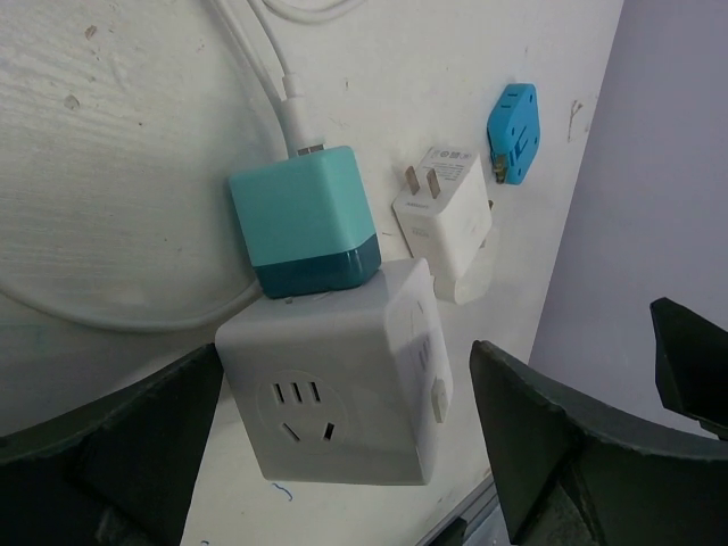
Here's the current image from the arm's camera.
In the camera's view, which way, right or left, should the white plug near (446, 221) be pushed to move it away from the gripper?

right

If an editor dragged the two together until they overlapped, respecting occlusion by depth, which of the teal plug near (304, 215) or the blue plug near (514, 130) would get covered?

the blue plug

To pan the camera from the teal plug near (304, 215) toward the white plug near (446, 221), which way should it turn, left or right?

right

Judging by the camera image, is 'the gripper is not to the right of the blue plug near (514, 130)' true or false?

true

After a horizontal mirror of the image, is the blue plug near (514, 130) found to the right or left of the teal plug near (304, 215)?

left

